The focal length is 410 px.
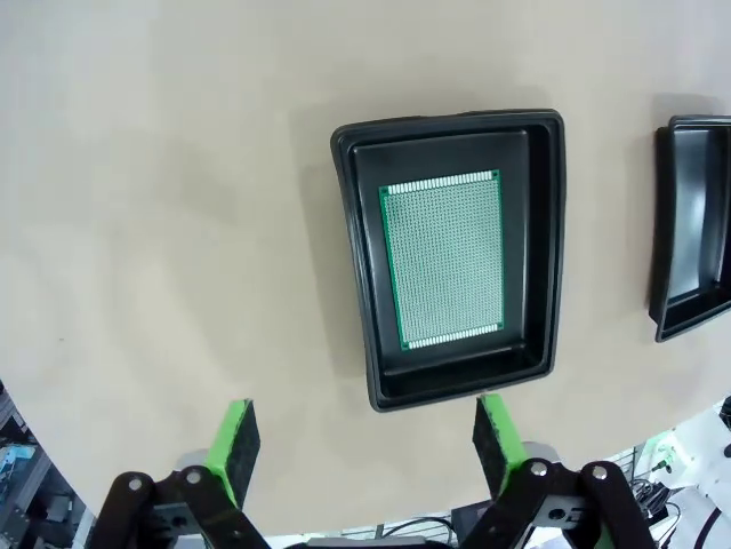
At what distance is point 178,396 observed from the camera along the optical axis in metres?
0.295

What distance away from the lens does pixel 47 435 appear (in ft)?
0.995

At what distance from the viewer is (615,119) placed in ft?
0.805

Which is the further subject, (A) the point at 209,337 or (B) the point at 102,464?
(B) the point at 102,464

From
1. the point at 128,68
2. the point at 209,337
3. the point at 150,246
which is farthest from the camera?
the point at 209,337

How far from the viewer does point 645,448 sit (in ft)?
1.997

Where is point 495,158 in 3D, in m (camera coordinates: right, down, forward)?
(0.083, -0.078, 0.249)

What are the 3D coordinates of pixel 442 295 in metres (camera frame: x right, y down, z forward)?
(0.053, 0.011, 0.284)

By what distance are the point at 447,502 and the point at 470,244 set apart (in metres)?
0.281

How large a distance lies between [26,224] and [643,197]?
0.473 metres

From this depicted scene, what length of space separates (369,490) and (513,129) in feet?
1.091

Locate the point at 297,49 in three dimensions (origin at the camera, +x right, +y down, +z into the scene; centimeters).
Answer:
(-4.0, -13.4, 21.2)

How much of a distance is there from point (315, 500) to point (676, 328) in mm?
375

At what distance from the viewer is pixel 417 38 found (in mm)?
216

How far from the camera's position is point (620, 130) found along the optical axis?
0.249 metres

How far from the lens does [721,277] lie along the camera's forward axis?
1.012 ft

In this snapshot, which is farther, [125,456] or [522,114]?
[125,456]

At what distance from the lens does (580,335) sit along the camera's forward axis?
315 mm

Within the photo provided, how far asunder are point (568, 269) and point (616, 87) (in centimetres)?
14.4

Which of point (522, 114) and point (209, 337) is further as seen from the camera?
point (209, 337)

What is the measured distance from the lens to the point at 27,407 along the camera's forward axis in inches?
11.35

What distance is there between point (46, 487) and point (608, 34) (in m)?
2.520

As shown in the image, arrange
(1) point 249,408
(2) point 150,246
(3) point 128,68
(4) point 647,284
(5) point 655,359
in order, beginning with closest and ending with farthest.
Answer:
(1) point 249,408
(3) point 128,68
(2) point 150,246
(4) point 647,284
(5) point 655,359
